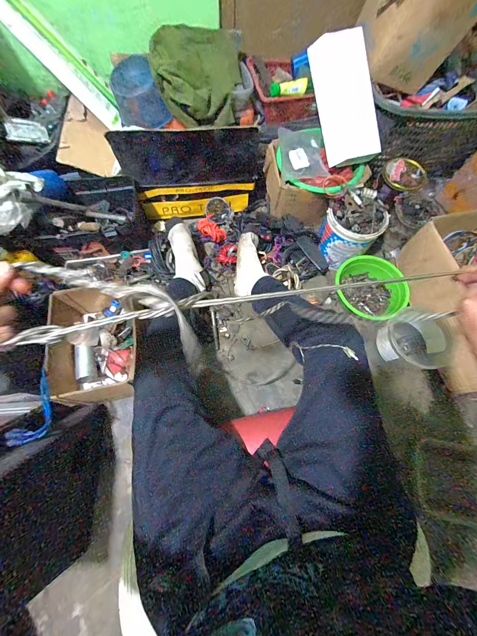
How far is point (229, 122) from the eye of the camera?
2.707ft

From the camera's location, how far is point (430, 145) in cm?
96.2

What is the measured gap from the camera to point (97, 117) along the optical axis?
0.838 meters

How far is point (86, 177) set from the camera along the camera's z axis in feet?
2.687

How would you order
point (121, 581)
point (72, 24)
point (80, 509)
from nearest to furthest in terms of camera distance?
point (121, 581) < point (80, 509) < point (72, 24)

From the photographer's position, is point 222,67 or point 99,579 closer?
point 99,579

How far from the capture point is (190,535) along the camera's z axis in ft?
1.407

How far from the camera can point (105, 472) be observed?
681 millimetres

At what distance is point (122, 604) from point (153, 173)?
103.5cm

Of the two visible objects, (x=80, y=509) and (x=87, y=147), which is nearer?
(x=80, y=509)

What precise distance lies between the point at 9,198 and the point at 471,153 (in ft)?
4.620

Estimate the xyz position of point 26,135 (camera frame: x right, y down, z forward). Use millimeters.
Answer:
(-612, -528, 754)

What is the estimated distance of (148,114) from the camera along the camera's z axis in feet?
2.719

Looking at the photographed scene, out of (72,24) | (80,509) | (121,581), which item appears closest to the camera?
(121,581)

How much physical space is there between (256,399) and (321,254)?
0.524 m

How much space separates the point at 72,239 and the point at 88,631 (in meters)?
0.980

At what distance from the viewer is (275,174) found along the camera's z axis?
0.838 m

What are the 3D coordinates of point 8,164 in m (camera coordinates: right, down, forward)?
(-0.702, -0.469, 0.796)

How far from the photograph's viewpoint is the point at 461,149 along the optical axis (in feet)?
3.019

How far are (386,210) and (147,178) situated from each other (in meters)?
0.756

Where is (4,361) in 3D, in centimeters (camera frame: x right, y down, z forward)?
(-48.6, 9.0, 54.3)

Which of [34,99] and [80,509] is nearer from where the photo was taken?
[80,509]

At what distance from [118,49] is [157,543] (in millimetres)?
1290
